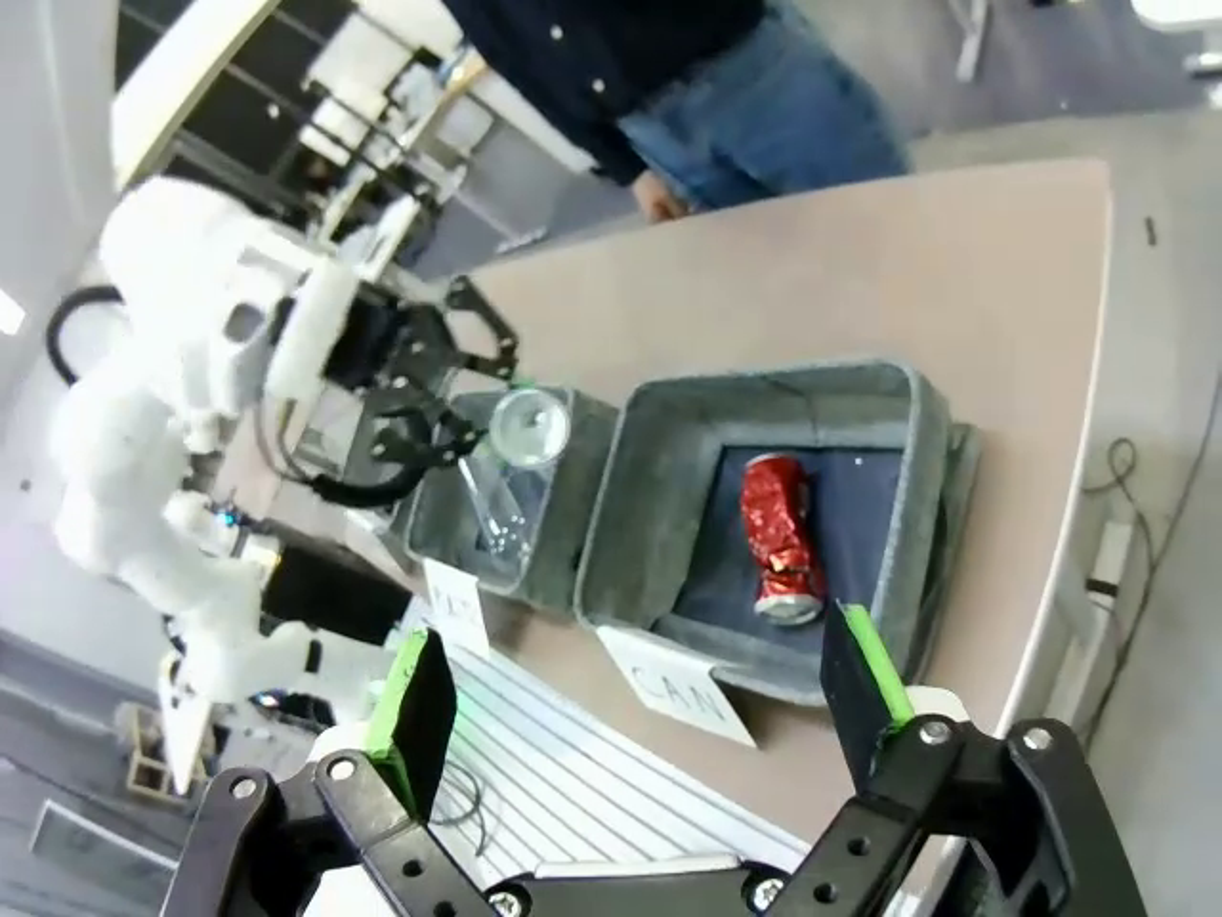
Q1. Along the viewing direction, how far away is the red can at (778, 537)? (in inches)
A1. 19.8 inches.

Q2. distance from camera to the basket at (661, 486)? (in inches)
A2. 24.8 inches.

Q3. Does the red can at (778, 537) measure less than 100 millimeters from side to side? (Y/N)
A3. Y.

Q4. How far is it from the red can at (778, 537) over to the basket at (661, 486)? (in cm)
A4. 15.3 centimeters.

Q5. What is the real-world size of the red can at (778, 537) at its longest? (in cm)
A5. 13.2 centimeters.

